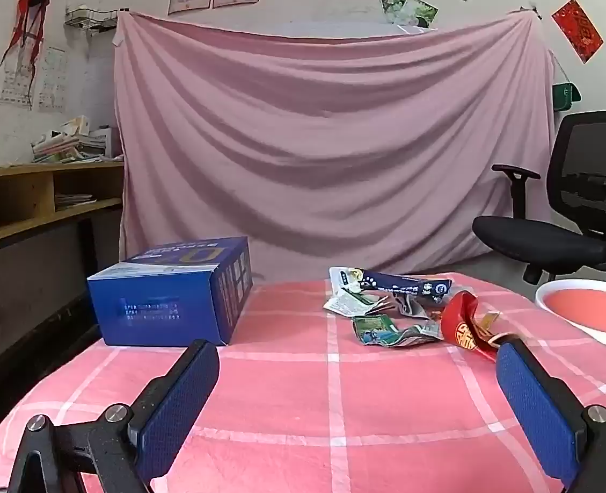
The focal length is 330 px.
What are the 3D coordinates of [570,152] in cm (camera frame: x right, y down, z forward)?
(101.8, -37.4, 92.7)

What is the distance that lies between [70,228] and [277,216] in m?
0.93

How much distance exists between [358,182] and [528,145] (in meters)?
0.77

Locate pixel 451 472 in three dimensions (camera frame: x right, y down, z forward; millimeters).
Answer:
(75, 124, 134)

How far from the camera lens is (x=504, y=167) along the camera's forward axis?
3.453 ft

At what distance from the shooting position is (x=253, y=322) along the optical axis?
0.35 meters

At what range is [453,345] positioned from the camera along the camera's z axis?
10.34 inches

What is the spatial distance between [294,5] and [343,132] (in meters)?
0.59

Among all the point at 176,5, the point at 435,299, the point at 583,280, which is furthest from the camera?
the point at 176,5

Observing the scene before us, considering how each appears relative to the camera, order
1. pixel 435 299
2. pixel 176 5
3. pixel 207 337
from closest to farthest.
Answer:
pixel 207 337 → pixel 435 299 → pixel 176 5

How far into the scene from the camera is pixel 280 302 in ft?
1.34

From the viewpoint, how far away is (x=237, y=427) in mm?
187

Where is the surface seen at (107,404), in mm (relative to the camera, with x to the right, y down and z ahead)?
(-155, 117, 199)

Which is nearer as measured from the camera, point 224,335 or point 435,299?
point 224,335

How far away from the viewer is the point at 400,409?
199 mm

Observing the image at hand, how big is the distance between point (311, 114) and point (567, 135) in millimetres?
1028

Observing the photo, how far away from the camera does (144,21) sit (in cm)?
98.6

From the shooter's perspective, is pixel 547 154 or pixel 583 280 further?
pixel 547 154

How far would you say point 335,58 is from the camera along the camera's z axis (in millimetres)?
1070

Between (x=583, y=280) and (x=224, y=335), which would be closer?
(x=224, y=335)

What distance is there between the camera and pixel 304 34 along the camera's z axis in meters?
1.09

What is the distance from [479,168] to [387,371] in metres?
1.15

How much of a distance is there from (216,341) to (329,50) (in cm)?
112.6
